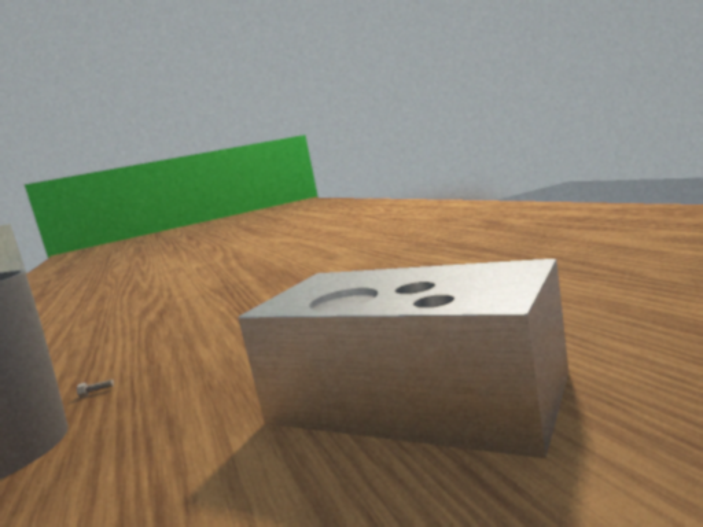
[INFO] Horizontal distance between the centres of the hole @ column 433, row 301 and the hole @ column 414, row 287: 1.1in
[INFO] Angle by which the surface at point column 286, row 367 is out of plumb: 0 deg
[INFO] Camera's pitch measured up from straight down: 78 deg
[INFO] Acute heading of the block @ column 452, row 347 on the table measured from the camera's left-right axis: 29 deg
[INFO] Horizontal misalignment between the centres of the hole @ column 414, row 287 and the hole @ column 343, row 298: 1.5in
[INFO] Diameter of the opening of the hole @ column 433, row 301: 0.8in
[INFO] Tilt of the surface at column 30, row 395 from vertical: 3 deg
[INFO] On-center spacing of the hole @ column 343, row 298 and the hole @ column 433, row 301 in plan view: 2.2in
